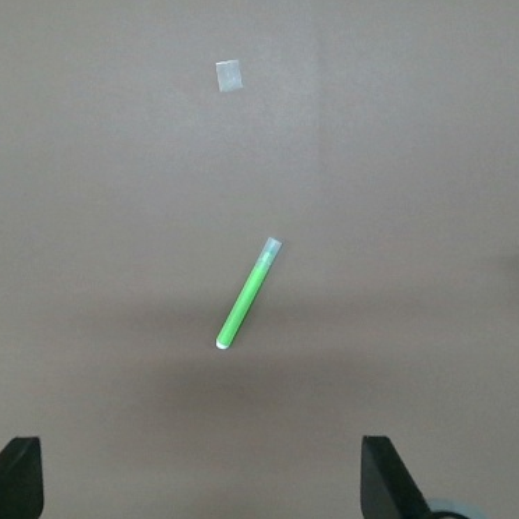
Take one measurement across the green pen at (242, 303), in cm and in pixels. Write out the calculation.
True span ~ 13.0 cm
Endpoints: (220, 347), (275, 241)
Span in the image = sqrt((275 - 220)**2 + (347 - 241)**2) = 119 px
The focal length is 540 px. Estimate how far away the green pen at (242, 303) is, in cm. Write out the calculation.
Depth = focal length * true span / span in the image = 540 * 13.0 / 119 = 59.0 cm
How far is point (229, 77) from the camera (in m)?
0.552
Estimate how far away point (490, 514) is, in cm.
60.2
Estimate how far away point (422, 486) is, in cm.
60.2
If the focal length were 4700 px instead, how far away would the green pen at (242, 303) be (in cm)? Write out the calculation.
Depth = focal length * true span / span in the image = 4700 * 13.0 / 119 = 513.4 cm
